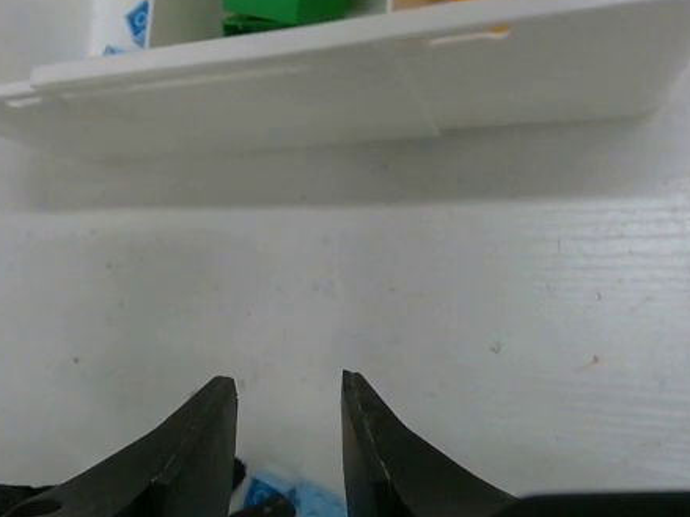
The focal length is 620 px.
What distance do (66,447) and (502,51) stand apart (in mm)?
255

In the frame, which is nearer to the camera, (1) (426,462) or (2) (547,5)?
(1) (426,462)

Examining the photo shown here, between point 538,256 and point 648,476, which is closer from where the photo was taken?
point 648,476

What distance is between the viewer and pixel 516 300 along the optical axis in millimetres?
224

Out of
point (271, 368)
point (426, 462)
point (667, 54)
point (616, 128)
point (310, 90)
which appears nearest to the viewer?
point (426, 462)

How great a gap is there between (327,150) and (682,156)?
0.128 meters

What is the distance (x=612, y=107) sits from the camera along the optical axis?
208 mm

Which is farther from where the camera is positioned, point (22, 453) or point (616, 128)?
point (22, 453)

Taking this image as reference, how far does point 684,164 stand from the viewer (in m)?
0.212

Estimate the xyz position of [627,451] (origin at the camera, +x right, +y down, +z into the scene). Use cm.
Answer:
(9.2, 6.3, 20.3)

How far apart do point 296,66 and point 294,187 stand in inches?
3.62

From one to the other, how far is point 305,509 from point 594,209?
6.06 inches

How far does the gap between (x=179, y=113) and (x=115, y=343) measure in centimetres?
12.2

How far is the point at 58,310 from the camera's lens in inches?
11.78

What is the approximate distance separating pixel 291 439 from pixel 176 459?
0.161m

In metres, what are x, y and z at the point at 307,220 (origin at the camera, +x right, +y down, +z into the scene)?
(-0.016, -0.015, 0.258)

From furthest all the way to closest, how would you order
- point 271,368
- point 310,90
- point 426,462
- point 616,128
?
point 271,368 > point 616,128 > point 310,90 > point 426,462

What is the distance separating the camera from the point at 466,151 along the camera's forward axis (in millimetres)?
239

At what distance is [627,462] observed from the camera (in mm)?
202

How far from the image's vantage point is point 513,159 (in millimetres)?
232

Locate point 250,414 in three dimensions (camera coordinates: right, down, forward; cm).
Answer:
(-3.9, 6.5, 25.3)

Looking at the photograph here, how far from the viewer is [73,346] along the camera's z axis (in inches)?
11.51

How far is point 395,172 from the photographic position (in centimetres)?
24.8
